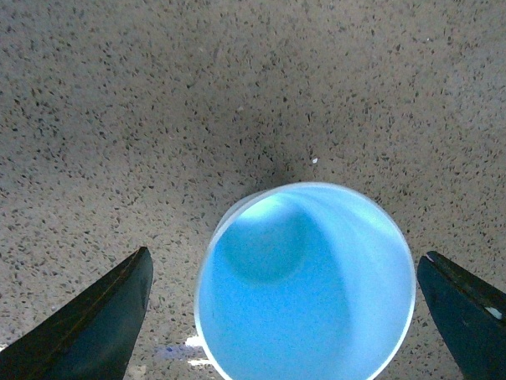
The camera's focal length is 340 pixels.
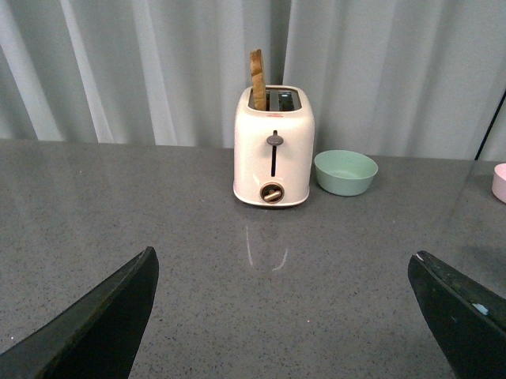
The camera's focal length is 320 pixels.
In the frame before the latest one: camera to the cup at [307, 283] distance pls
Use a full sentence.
From where the picture was taken, the cup at [307, 283] is about 17.5cm away.
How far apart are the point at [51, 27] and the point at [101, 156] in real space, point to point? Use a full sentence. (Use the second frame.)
From the point at [51, 27] to the point at [101, 156] it is 28.5cm.
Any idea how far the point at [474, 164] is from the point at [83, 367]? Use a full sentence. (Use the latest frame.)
The segment joining the point at [474, 164] and the point at [83, 367] has a length of 87.3cm.
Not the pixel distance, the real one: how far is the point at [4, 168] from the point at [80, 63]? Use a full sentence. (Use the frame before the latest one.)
The distance separating the point at [4, 168] and the point at [80, 63] is roughly 6.7cm.
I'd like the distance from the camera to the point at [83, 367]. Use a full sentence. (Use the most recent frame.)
Along the camera's viewing axis, the point at [83, 367] is 6.4cm out.
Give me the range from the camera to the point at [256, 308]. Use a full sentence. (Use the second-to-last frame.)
The estimated depth of the point at [256, 308] from the camera is 16.7cm.
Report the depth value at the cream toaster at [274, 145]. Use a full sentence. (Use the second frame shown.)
The range from the camera to the cream toaster at [274, 145] is 47.1cm.
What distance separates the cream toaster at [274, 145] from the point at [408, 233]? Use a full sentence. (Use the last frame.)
Taking depth into account, the cream toaster at [274, 145] and the point at [408, 233] are 25.9cm apart.
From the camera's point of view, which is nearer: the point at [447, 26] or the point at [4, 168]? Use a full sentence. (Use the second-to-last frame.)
For the point at [447, 26] versus the point at [4, 168], closer to the camera is the point at [4, 168].
